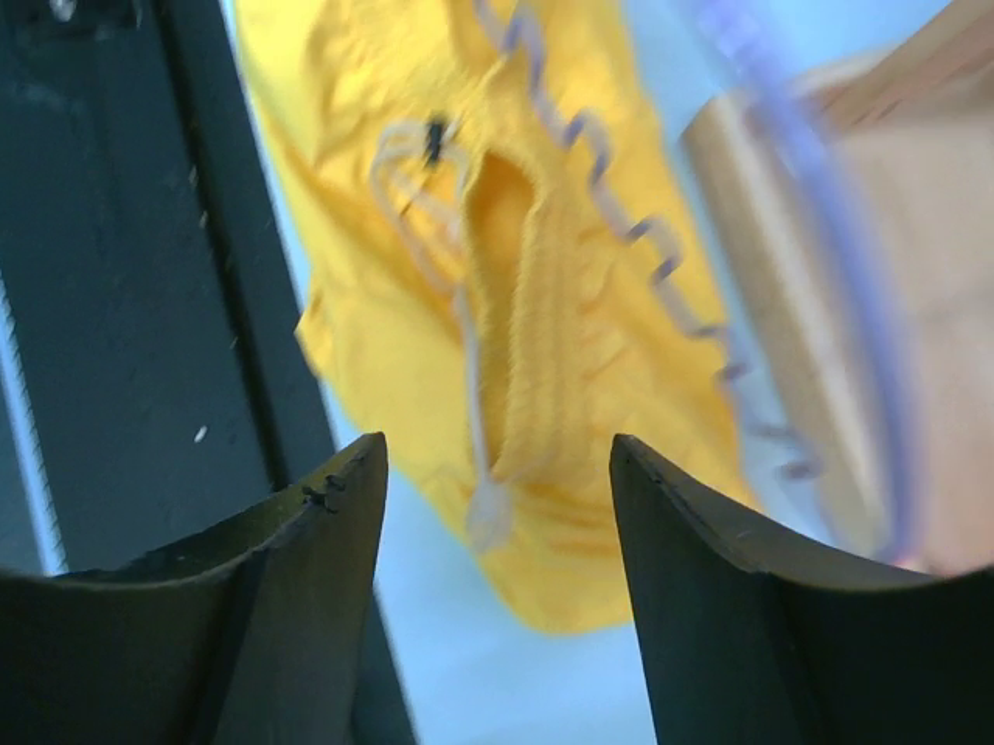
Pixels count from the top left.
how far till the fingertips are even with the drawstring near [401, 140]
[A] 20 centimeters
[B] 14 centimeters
A
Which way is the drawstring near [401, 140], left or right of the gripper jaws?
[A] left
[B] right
A
